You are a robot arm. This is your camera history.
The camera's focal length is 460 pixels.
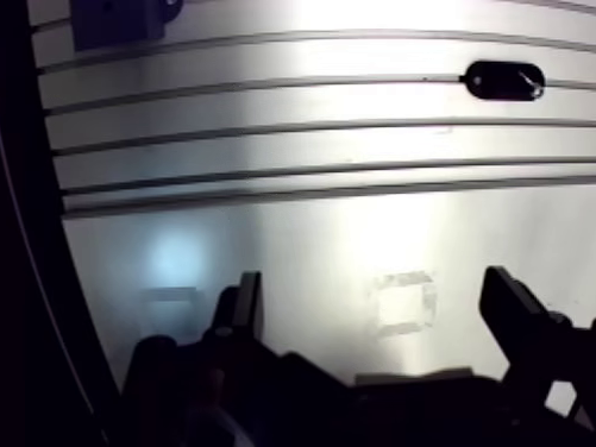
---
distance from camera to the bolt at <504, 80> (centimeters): 46
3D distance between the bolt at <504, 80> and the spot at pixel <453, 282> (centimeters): 27
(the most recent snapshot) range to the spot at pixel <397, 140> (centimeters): 50
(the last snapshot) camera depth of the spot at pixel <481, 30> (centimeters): 45
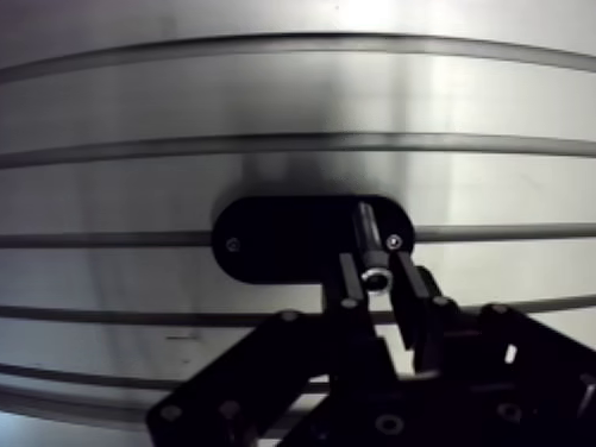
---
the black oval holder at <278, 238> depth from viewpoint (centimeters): 23
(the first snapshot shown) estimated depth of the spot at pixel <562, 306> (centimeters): 60
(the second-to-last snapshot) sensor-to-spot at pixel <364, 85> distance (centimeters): 47
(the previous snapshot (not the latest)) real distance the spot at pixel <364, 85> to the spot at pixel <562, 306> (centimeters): 45
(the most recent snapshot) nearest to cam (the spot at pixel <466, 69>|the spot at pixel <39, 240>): spot at pixel <466, 69>
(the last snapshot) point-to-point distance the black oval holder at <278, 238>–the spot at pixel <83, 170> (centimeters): 11
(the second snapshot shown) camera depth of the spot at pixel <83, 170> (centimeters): 23
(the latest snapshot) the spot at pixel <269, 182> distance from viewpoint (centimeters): 23
